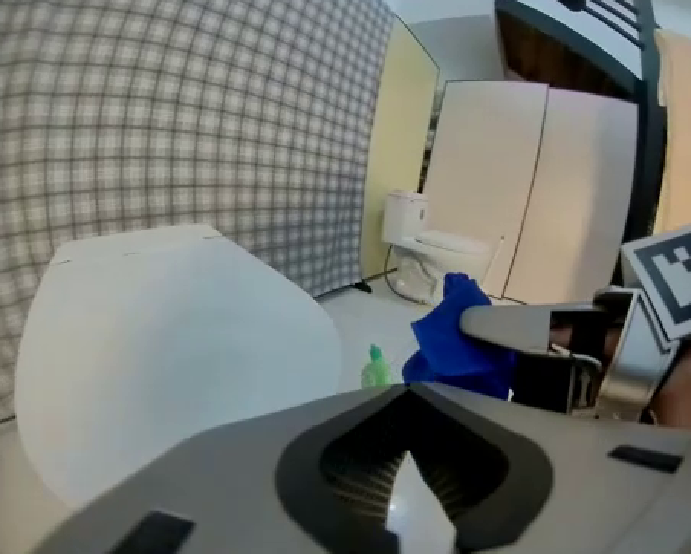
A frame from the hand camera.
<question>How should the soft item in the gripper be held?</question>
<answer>Pinch a fold firmly</answer>
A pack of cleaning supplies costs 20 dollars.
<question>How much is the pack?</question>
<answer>The pack costs 20 dollars.</answer>
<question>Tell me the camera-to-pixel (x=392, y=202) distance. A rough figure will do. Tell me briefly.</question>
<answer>I'd estimate 127 cm.</answer>
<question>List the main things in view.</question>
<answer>Toilet, white lid, blue cloth, green object, checked fabric, panels</answer>
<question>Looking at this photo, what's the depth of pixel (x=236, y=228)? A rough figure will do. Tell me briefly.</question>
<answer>Around 81 cm.</answer>
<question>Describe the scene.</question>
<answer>A gripper holds a blue cloth in a bathroom-like space. A large white lid is close by on the left, with a white toilet farther back. A checked fabric hangs behind the lid, and pale panels stand at the back.</answer>
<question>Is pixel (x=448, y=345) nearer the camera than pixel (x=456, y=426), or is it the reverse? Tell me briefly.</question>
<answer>It looks like pixel (x=456, y=426) is nearer.</answer>
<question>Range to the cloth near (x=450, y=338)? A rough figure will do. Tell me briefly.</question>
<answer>It's about 17 cm away.</answer>
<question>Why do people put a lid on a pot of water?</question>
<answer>A lid traps heat so the water boils sooner.</answer>
